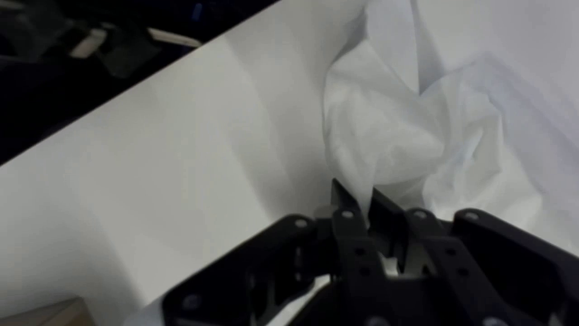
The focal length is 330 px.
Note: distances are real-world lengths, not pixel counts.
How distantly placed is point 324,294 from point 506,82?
5.93 inches

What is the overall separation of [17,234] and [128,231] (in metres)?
0.101

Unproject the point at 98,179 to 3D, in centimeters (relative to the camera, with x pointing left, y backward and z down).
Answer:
(13.4, -23.1, 1.0)

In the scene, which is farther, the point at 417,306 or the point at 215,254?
the point at 215,254

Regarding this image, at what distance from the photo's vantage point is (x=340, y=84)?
16.2 centimetres

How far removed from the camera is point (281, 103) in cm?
19.0

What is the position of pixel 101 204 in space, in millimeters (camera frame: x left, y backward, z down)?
(135, -235, 29)

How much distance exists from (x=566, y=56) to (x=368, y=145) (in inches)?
3.94

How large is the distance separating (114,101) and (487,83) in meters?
0.221

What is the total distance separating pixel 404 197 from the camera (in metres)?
0.162

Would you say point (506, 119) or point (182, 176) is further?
point (182, 176)

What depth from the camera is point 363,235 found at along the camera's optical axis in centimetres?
10.9

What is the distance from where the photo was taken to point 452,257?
0.095 metres

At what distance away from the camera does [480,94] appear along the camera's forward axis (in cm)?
17.5

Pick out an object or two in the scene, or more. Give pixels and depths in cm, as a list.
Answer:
- bare table [172, 180]: 21.9 cm

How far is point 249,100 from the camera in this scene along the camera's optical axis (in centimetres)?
19.4

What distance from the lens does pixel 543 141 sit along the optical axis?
0.175 metres

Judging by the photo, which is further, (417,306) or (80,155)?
(80,155)
